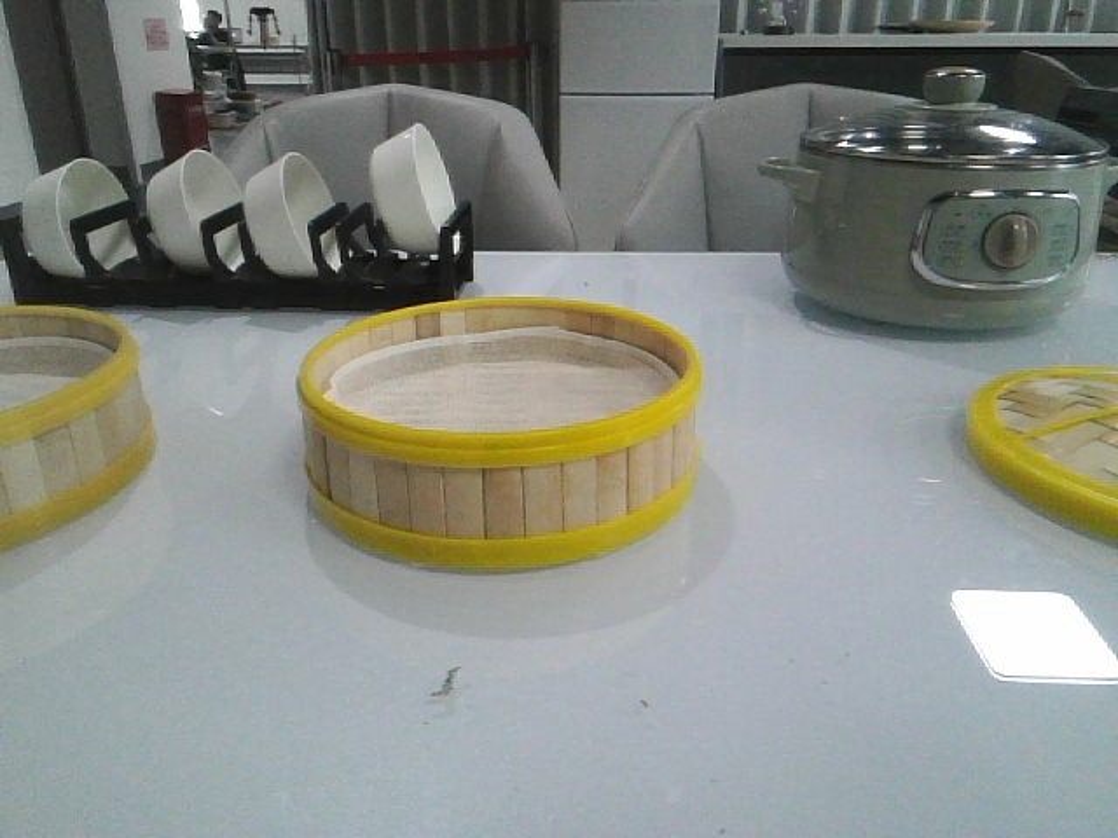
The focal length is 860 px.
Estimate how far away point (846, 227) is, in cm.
68.3
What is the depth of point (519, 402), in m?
0.514
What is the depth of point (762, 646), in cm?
35.7
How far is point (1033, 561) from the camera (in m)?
0.413
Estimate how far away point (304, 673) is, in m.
0.345
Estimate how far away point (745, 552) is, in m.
0.419
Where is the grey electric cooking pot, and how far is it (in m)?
(951, 210), 0.629 m
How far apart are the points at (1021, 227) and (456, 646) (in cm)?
51.7
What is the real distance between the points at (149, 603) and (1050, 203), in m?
0.643
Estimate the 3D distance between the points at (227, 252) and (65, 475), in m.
0.470
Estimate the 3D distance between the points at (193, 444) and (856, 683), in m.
0.407
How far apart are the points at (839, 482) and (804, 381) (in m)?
0.149
